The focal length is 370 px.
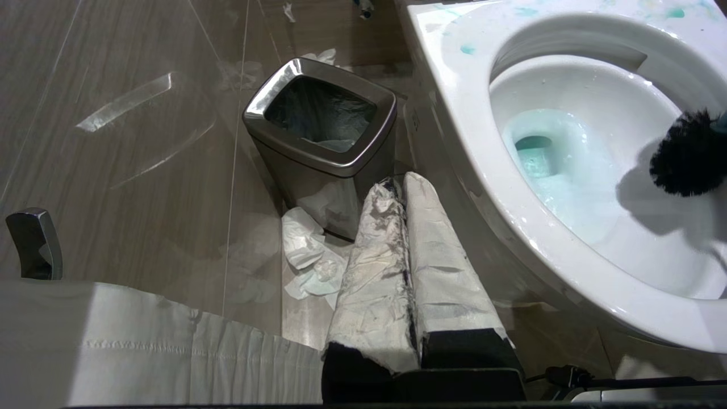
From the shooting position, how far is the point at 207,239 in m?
0.437

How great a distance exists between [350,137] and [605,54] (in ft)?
1.428

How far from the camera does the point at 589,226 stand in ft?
1.770

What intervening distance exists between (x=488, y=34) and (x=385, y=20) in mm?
535

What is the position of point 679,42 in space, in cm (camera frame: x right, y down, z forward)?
(40.3, -21.1, 47.7)

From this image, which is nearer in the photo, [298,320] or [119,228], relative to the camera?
[119,228]

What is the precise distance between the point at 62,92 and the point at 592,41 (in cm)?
61.7

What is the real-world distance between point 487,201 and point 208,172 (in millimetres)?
337

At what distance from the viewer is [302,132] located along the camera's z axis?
0.739 meters

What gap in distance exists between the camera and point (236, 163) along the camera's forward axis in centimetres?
58.4

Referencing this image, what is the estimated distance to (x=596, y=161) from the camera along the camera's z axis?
58.2 centimetres

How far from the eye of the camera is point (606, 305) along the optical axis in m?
0.333

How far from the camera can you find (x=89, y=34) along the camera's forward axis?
0.924 feet

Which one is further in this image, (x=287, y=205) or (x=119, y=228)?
(x=287, y=205)

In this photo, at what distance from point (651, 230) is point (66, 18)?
2.155 ft

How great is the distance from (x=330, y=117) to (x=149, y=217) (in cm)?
45.0

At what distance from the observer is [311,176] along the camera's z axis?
2.012 feet

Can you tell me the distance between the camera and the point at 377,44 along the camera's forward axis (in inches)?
40.15

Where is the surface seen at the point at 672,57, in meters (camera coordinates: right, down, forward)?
(0.405, -0.198, 0.489)

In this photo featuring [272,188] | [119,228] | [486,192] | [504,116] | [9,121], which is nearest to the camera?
[9,121]

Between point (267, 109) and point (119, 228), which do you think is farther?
point (267, 109)

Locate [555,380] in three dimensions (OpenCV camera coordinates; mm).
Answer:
(279, 257, 543)

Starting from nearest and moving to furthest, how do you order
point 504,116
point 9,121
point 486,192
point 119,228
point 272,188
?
point 9,121
point 119,228
point 486,192
point 504,116
point 272,188
